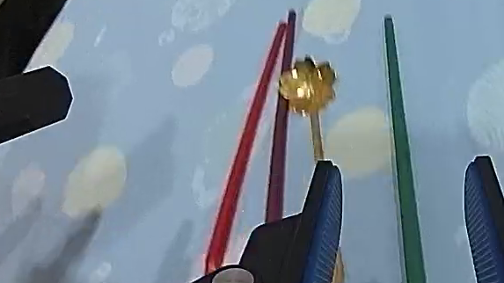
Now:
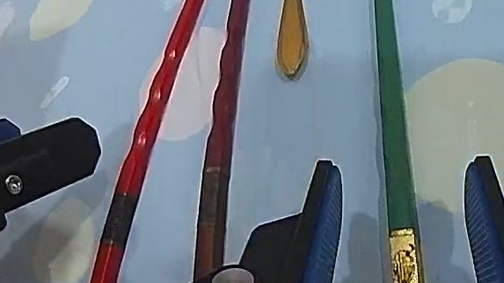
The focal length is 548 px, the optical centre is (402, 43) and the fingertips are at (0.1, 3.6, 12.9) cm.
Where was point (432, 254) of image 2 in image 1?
out of view
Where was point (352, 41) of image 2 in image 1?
[382, 265]
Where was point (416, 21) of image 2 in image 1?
[441, 251]
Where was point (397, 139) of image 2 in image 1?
out of view
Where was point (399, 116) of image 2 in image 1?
out of view
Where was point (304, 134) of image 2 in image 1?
out of view
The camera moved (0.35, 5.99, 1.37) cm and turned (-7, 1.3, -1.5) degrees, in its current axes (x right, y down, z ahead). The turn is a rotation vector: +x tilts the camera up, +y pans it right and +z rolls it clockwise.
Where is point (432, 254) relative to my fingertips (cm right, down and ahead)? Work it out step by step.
In image 1: out of view, so can't triangulate
Depth ≈ 13.6 cm
Right of the camera ≈ 0.8 cm
Down from the camera ≈ 5.5 cm
Offset = (right, down, depth) − fingertips = (0.8, 5.5, 13.6) − (0.1, 3.6, 12.9) = (0.7, 1.9, 0.7) cm
Between the fingers? no
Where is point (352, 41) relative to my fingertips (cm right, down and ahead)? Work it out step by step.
In image 1: (382, 265)
Lens distortion: too large to triangulate
Depth ≈ 18.6 cm
Right of the camera = (x − centre x) × depth / focal length = (352 − 402) × 18.6 / 548 = -1.7 cm
Down from the camera = (y − centre y) × depth / focal length = (41 − 43) × 18.6 / 548 = -0.1 cm
Offset = (right, down, depth) − fingertips = (-1.7, -0.1, 18.6) − (0.1, 3.6, 12.9) = (-1.8, -3.7, 5.7) cm
Between the fingers? no
